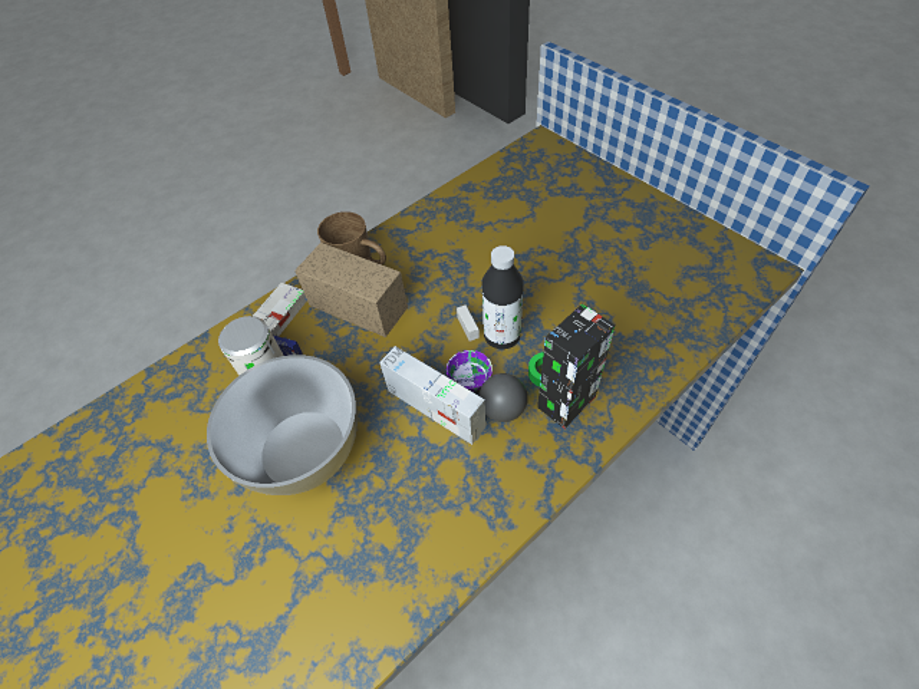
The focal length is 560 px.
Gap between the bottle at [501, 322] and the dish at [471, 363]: 3.2 cm
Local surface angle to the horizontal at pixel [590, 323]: 0 deg
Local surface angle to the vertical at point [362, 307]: 0 deg
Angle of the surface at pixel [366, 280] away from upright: 90 deg
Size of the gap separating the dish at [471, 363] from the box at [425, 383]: 1.9 cm
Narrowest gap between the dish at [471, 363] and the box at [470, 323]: 3.4 cm
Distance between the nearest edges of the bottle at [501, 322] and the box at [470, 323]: 0.8 cm
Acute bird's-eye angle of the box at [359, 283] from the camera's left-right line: 28 deg
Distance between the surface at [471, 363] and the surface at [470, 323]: 6.3 cm
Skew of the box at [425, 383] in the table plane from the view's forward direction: 49 deg
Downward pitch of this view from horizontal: 54 deg
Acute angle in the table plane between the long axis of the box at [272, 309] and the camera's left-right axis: 64 deg
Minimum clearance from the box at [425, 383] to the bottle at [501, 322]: 11.8 cm
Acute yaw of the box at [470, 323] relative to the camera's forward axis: 17 deg
